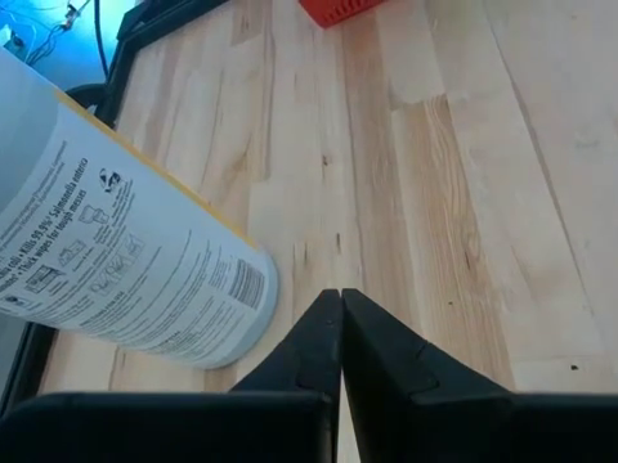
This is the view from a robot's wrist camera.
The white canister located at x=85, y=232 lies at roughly 0.17 m from the camera.
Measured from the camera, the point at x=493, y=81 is 0.30 m away.
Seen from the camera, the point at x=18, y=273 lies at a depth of 0.16 m.
